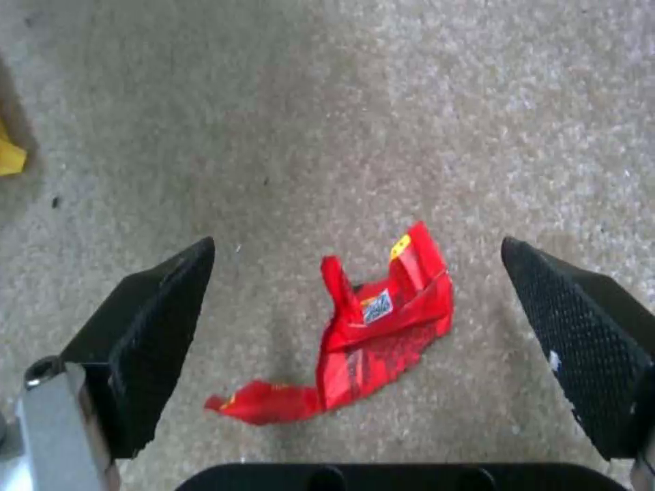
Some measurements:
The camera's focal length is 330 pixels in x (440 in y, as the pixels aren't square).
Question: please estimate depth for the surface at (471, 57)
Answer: 7.4 inches

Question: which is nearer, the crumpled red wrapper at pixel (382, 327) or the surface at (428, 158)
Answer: the crumpled red wrapper at pixel (382, 327)

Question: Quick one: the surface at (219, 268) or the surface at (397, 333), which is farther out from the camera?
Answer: the surface at (219, 268)

